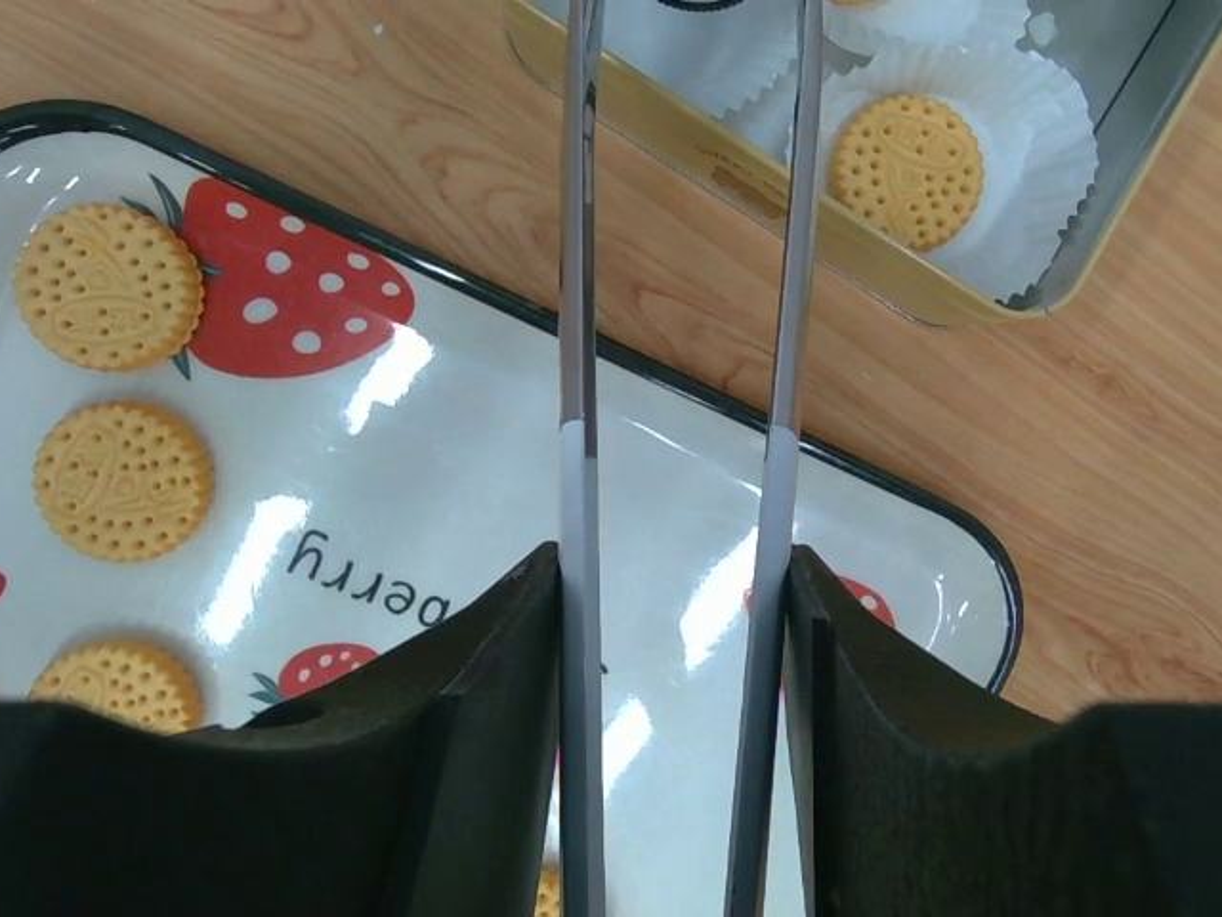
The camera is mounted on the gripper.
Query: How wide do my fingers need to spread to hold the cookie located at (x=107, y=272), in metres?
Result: Approximately 0.05 metres.
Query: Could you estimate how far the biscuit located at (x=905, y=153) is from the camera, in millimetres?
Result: Approximately 252 millimetres.
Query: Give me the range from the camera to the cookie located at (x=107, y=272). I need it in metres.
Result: Approximately 0.23 metres.
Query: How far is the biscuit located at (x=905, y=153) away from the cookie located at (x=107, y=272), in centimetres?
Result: Approximately 24 centimetres.
